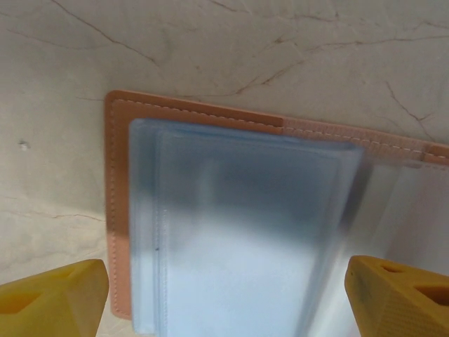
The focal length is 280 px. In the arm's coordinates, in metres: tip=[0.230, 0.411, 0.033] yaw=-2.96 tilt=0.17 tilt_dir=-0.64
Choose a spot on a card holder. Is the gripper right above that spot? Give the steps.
Card holder: pixel (236, 212)
Going straight down, the gripper lands at: (227, 262)
Offset right in the image ≈ 0.003 m
Offset up in the image ≈ 0.020 m
Image right, in the arm's axes = (cos(yaw), sin(yaw)) = (cos(-2.96), sin(-2.96)) = (-0.984, -0.181)
Image up, in the arm's axes = (-sin(yaw), cos(yaw)) = (0.181, -0.984)
Move = offset right · image right + offset up · image up = 0.003 · (-0.984, -0.181) + 0.020 · (0.181, -0.984) = (0.001, -0.020) m
Target = tip + move = (0.230, 0.411) + (0.001, -0.020) = (0.231, 0.391) m
Distance to move = √(0.001² + (-0.020)²) = 0.02002 m
Lined up (within 0.02 m)? 0.02002 ≥ 0.02, so no
